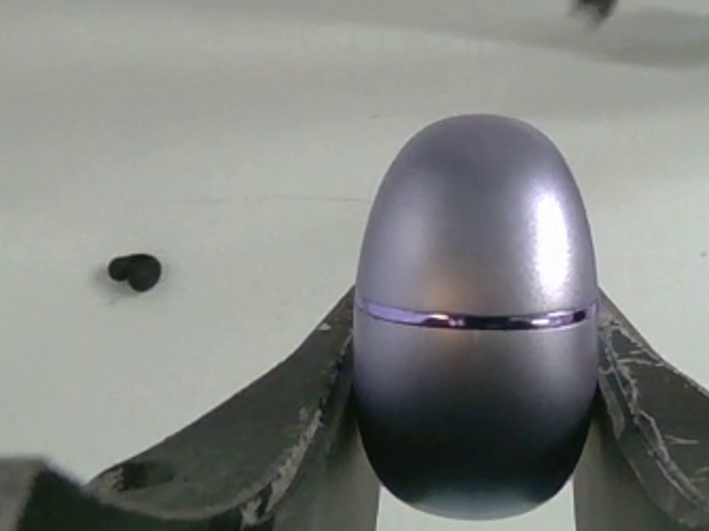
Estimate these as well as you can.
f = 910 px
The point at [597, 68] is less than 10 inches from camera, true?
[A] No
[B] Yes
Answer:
A
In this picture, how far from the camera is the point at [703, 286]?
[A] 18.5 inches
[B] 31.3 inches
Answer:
A
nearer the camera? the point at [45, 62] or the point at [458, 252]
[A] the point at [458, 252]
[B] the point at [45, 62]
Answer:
A
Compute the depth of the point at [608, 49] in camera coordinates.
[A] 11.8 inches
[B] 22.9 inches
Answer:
B
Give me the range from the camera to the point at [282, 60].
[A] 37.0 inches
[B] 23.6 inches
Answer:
B
